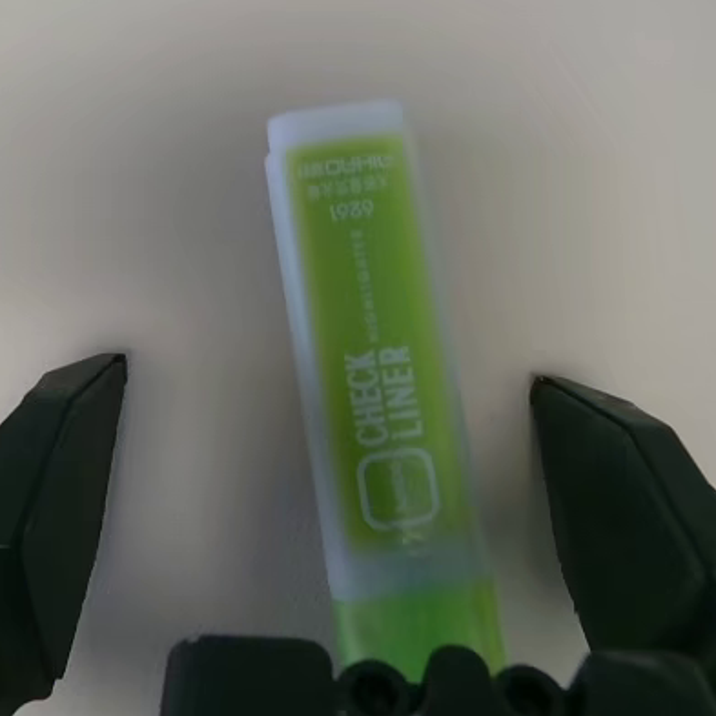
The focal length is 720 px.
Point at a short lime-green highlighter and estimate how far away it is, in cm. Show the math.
Location: (372, 434)
Edges: (301, 404), (454, 381)
Size in pixels = √((454 - 301)² + (404 - 381)²) = 155 px
Real size ≈ 2.2 cm
Distance from the camera = focal length · real size / size in pixels = 720 · 2.2 / 155 = 10.2 cm
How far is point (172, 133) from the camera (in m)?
0.119
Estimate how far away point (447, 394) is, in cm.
10.3
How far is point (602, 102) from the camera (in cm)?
11.7
